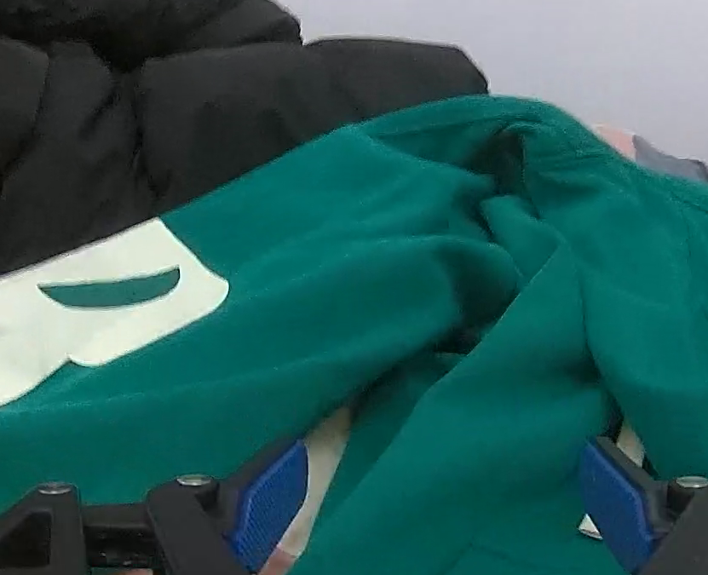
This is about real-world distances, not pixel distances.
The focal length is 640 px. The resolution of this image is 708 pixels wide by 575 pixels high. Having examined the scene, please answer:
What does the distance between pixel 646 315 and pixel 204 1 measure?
56.6cm

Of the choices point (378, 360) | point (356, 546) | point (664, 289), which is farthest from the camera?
point (664, 289)

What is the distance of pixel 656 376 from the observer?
0.245m

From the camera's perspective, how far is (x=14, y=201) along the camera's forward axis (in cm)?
33.0

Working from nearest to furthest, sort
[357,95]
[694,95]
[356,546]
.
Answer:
[356,546], [357,95], [694,95]

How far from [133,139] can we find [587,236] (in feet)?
0.992

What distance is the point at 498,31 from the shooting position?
1469mm

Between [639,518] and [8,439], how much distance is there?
0.233 meters

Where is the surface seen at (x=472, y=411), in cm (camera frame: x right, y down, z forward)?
(4.6, 4.9, 24.6)

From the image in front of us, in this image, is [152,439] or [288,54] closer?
[152,439]

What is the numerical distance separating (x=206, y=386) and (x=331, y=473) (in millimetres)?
61

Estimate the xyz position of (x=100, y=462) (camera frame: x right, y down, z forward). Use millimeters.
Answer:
(-98, 65, 221)

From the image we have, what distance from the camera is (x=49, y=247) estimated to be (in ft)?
1.116

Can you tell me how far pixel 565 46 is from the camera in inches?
56.35

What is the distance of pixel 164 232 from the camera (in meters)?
0.371

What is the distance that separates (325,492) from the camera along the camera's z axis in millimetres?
242

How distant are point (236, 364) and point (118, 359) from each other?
0.062 m

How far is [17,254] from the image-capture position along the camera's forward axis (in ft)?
1.076

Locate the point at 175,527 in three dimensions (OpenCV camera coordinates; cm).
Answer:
(-2.7, 3.5, 8.6)

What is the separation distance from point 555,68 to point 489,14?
215 mm

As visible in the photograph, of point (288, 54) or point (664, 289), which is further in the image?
point (288, 54)

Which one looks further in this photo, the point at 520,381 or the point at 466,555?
the point at 520,381

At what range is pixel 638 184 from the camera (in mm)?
367
